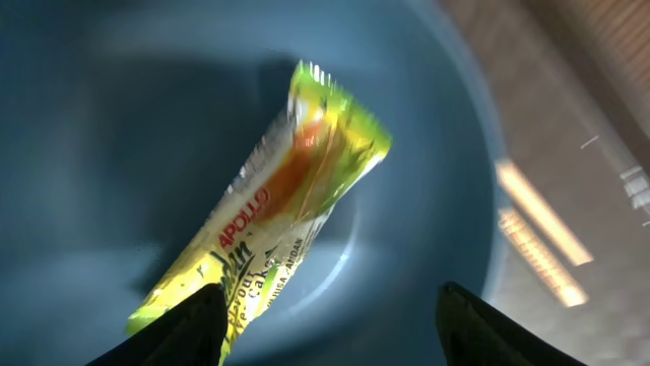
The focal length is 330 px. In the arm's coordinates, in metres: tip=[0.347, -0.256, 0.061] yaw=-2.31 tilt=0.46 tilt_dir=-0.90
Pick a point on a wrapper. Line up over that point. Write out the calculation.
Wrapper: pixel (323, 143)
Going straight down, the gripper lands at: (314, 254)
Error right in the image ≈ 0.002 m
Error up in the image ≈ 0.049 m
Image right, in the arm's axes = (cos(yaw), sin(yaw)) = (cos(-2.31), sin(-2.31)) = (-0.674, -0.739)
Image up, in the arm's axes = (-sin(yaw), cos(yaw)) = (0.739, -0.674)
Move = error right × image right + error up × image up = 0.002 × (-0.674, -0.739) + 0.049 × (0.739, -0.674) = (0.035, -0.035) m
New position = tip + move = (0.347, -0.256) + (0.035, -0.035) = (0.382, -0.291) m
Distance to move = √(0.035² + (-0.035)²) = 0.049 m
Lined up to begin with (within 0.02 m)? 0.049 ≥ 0.02, so no
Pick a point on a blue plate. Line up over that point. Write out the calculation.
Blue plate: pixel (145, 81)
Going straight down, the gripper lands at: (314, 254)
Error right in the image ≈ -0.078 m
Error up in the image ≈ 0.080 m
Image right, in the arm's axes = (cos(yaw), sin(yaw)) = (cos(-2.31), sin(-2.31)) = (-0.674, -0.739)
Image up, in the arm's axes = (-sin(yaw), cos(yaw)) = (0.739, -0.674)
Move = error right × image right + error up × image up = -0.078 × (-0.674, -0.739) + 0.080 × (0.739, -0.674) = (0.112, 0.004) m
New position = tip + move = (0.347, -0.256) + (0.112, 0.004) = (0.459, -0.252) m
Distance to move = √(0.112² + 0.004²) = 0.112 m
Lined up to begin with (within 0.02 m)? 0.112 ≥ 0.02, so no
